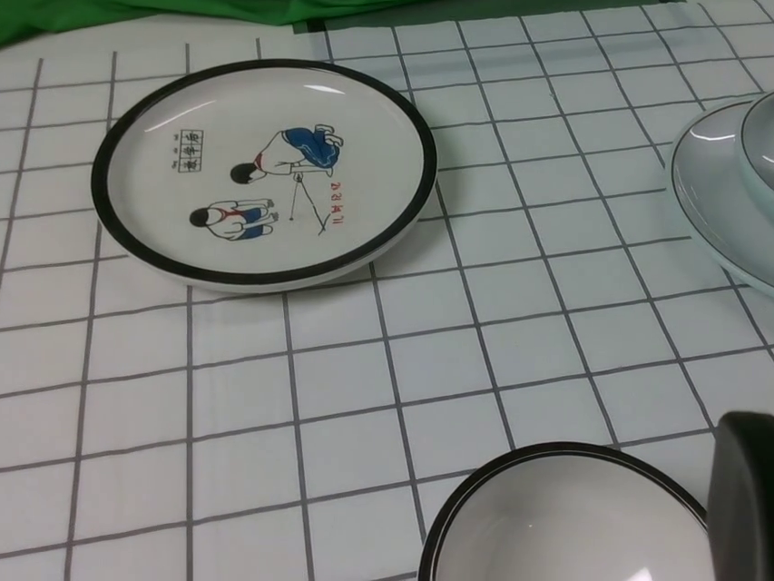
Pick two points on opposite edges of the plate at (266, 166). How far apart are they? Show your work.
Real size ≈ 18.6 cm
Edges: (92, 176), (435, 176)
Apparent size = 435 − 92 = 343 px
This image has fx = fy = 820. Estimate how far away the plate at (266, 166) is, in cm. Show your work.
Distance = focal length × real size ÷ apparent size = 820 × 18.6 ÷ 343 = 44.5 cm
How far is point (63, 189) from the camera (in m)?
0.470
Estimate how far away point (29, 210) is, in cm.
45.8
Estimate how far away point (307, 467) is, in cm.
36.3
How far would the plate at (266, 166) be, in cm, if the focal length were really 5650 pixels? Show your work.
Distance = focal length × real size ÷ apparent size = 5650 × 18.6 ÷ 343 = 306.4 cm
